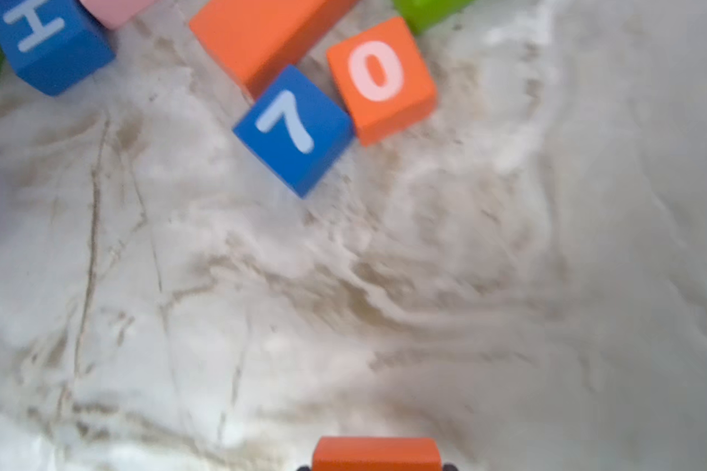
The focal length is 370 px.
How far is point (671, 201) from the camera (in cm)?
13.4
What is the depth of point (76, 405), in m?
0.133
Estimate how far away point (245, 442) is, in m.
0.131
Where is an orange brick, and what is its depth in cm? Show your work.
Pixel: (379, 69)
Opposite edges: (343, 99), (424, 61)
Size in the image = √((424 - 343)² + (99 - 61)²) = 89 px
Physical size ≈ 2.9 cm
Distance = focal length × physical size / size in the image = 370 × 2.9 / 89 = 12.1 cm
